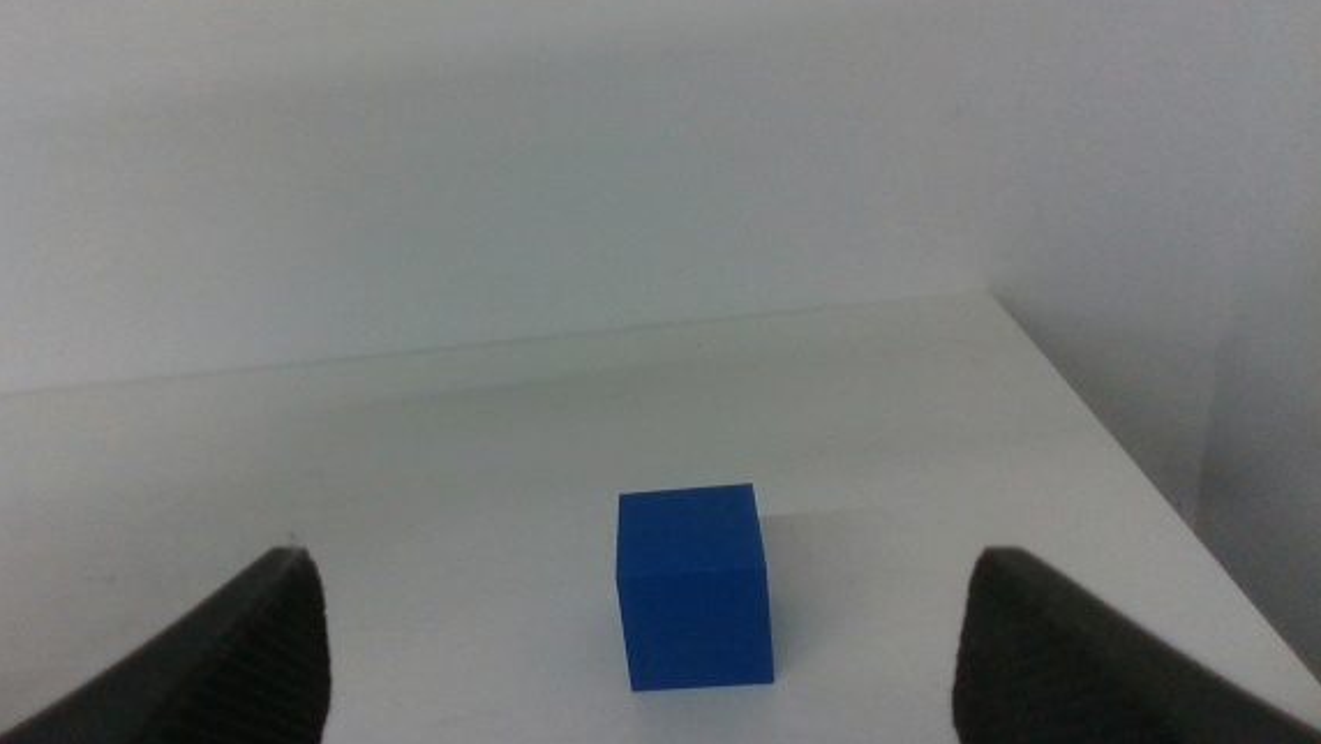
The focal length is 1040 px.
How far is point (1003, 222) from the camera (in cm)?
63.8
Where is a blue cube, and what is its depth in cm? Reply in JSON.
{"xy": [691, 588], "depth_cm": 34.1}
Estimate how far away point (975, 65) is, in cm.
59.8
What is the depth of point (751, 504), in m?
0.36
